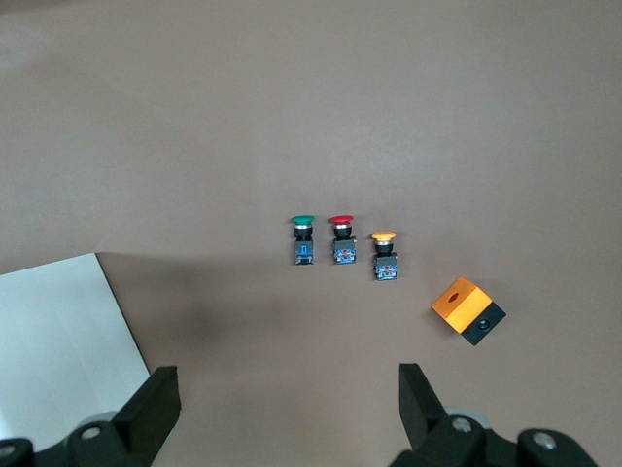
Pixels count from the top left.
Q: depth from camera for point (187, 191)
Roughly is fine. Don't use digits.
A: Sixty-four centimetres
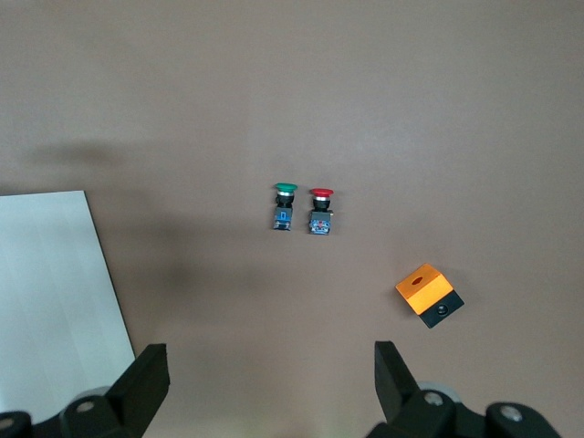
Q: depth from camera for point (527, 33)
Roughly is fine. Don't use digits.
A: Fifty-eight centimetres
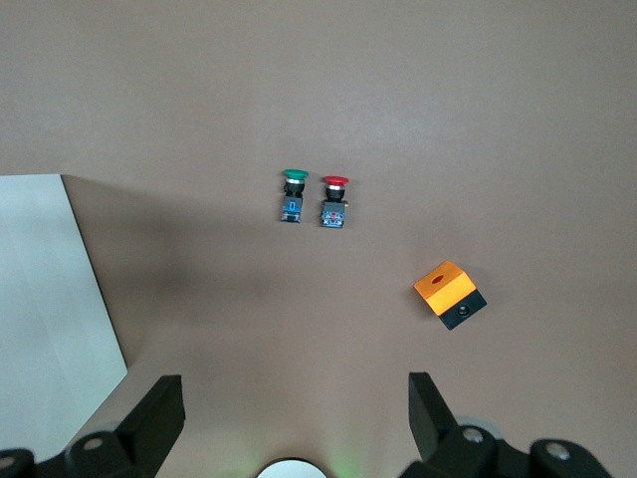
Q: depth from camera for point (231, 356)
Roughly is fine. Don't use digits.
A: Sixty-seven centimetres
